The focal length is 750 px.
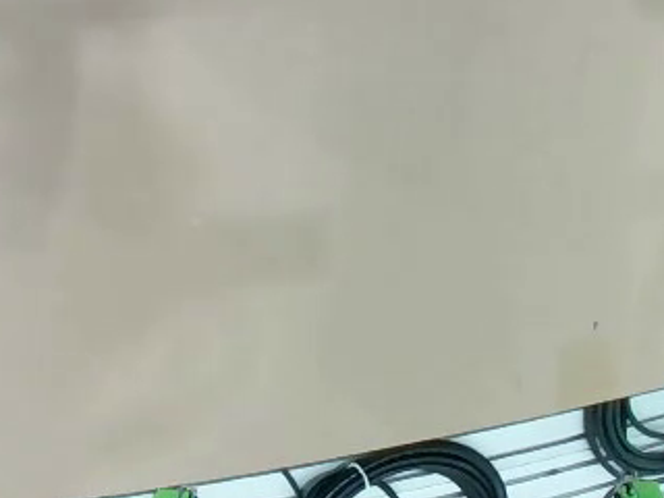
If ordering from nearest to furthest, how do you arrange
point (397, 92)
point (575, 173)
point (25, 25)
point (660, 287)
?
point (25, 25) → point (397, 92) → point (575, 173) → point (660, 287)

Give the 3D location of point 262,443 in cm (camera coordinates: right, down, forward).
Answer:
(-3.8, 10.2, 38.6)

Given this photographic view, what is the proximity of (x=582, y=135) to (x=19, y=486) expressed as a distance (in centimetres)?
35.2

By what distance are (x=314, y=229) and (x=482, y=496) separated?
337 millimetres

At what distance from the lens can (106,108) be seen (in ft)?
1.07

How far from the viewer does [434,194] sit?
0.36 m

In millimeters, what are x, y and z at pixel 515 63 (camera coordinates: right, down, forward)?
(89, -92, 352)

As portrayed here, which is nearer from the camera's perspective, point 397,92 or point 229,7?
point 229,7

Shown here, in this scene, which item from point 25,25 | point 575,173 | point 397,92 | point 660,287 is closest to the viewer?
point 25,25

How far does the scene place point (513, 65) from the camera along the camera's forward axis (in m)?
0.35

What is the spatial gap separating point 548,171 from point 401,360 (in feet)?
0.41

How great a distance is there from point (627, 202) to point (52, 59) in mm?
300

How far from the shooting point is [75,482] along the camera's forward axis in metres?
0.37

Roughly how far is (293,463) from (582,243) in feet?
0.64

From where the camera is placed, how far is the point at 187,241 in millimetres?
349

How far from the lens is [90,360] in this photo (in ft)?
1.17

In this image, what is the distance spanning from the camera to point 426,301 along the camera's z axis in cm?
37.9

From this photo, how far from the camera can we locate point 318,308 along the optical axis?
369mm

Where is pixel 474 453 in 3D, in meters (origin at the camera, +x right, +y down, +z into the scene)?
(0.113, 0.163, 0.574)

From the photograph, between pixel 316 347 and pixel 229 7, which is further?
pixel 316 347

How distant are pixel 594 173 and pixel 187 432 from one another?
0.25m

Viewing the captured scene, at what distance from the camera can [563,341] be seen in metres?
0.40

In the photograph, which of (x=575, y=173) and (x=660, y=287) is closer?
(x=575, y=173)
